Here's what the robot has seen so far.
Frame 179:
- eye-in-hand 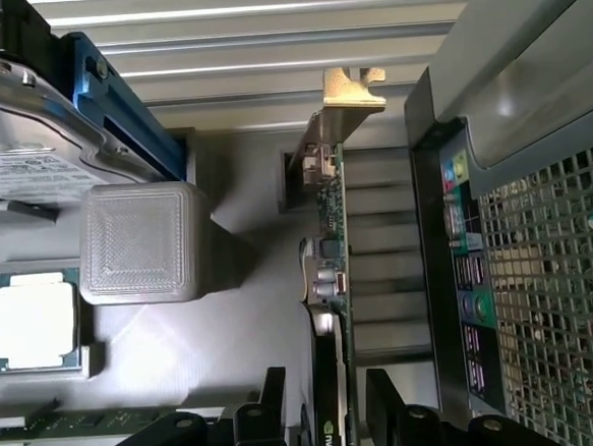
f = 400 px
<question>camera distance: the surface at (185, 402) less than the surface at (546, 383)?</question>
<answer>no</answer>
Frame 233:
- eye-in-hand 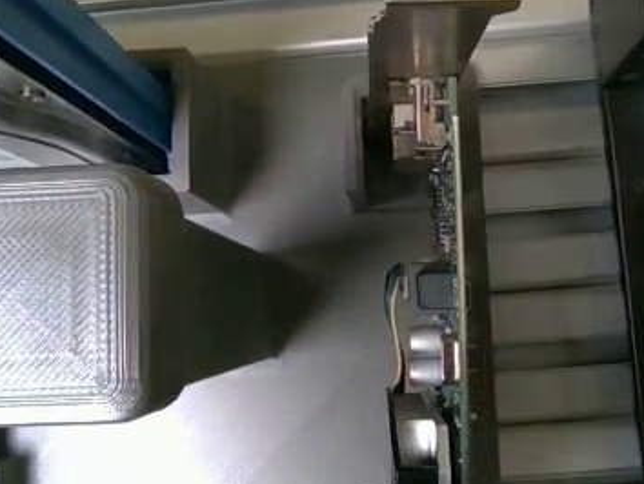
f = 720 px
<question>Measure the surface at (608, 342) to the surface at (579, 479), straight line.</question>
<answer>42 millimeters</answer>
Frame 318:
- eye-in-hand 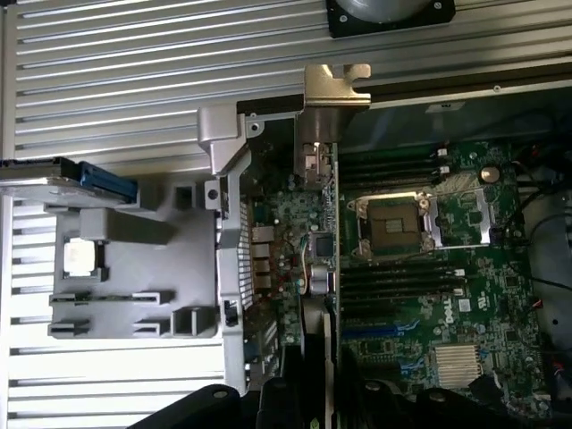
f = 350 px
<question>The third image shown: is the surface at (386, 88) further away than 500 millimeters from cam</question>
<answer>no</answer>
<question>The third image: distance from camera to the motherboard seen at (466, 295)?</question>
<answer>390 millimeters</answer>
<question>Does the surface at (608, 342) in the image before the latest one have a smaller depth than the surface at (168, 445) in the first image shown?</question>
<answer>no</answer>
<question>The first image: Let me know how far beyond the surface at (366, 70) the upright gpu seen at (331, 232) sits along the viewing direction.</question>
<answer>51 millimeters</answer>
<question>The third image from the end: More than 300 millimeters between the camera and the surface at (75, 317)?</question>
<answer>no</answer>
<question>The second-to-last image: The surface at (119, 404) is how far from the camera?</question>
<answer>80 millimeters</answer>
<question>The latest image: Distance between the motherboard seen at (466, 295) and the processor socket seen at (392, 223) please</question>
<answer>113 millimeters</answer>
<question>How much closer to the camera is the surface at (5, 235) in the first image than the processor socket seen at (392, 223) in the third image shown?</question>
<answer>175 millimeters</answer>
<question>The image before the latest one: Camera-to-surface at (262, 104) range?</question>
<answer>230 millimeters</answer>
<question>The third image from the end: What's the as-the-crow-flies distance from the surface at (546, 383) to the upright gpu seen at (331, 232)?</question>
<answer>97 millimeters</answer>
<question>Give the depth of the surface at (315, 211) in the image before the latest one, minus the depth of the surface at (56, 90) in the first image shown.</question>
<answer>120 millimeters</answer>
